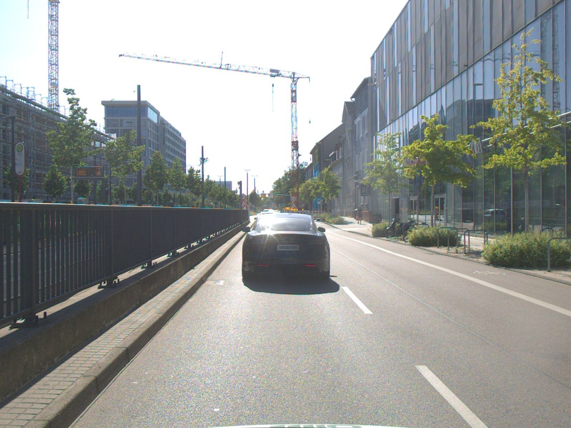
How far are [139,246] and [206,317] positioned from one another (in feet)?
5.09

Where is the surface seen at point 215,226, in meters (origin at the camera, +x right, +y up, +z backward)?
(-2.58, -0.44, -21.29)

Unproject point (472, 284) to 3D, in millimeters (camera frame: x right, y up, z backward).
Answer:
(4029, -1444, -12446)

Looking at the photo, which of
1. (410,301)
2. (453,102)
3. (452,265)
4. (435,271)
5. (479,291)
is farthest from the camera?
(453,102)

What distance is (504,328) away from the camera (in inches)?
305

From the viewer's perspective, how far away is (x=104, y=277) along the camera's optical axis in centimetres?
700

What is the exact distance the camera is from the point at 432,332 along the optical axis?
7.40m

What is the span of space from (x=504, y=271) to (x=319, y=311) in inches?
305

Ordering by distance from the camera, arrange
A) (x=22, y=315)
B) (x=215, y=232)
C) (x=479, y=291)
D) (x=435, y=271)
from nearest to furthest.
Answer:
(x=22, y=315) < (x=479, y=291) < (x=435, y=271) < (x=215, y=232)

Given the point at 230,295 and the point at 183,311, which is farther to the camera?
the point at 230,295

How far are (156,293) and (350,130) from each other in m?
68.9

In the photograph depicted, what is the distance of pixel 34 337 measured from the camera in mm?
4552

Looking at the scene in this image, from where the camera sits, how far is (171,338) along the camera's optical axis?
274 inches

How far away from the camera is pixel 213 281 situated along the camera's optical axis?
12.6 metres

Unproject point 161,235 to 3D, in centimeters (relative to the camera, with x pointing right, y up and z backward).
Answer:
(-232, -39, -1076)

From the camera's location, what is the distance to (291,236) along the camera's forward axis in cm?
1182

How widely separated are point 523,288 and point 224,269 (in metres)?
7.29

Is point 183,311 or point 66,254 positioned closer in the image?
point 66,254

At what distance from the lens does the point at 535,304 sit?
9877 millimetres

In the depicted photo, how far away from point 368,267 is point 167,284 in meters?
7.26

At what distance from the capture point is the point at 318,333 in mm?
7441

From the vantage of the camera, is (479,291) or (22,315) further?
(479,291)

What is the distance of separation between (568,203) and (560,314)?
48.1ft
